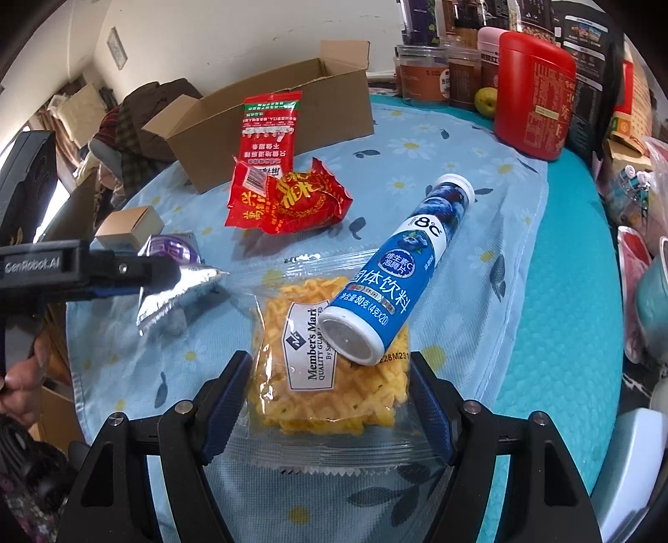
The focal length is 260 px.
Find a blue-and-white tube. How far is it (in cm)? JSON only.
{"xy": [360, 323], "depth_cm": 8.8}
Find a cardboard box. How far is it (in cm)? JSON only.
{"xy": [203, 130], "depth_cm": 20.9}
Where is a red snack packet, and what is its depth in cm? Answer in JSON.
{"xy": [270, 115], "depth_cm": 19.8}
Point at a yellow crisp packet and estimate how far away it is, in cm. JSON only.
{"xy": [325, 393], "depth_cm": 8.8}
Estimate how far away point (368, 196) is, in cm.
19.8
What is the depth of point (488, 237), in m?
0.15
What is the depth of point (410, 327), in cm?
13.0
